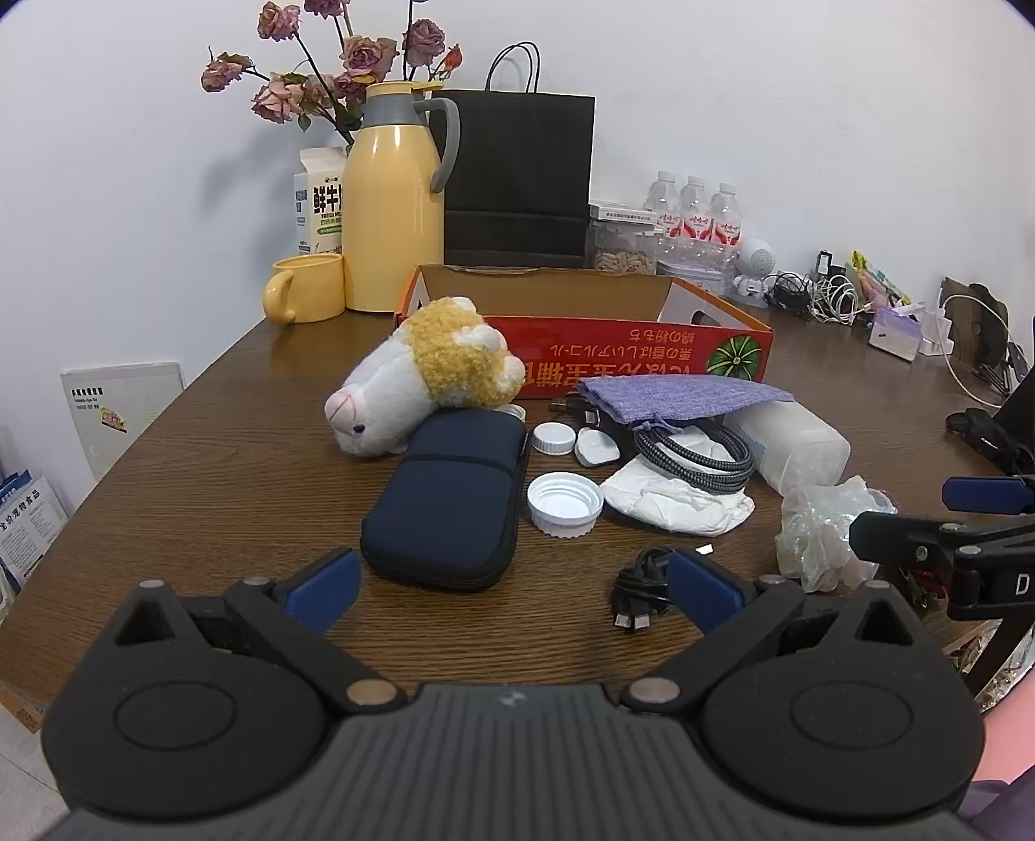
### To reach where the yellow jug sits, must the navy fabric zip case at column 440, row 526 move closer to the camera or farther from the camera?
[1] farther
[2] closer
[1]

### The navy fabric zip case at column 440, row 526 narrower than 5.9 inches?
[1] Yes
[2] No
[1]

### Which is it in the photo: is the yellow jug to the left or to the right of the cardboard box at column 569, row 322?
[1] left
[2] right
[1]

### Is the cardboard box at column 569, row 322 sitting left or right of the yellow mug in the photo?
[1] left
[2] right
[2]

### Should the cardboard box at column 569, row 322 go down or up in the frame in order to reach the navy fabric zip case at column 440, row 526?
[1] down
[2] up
[1]

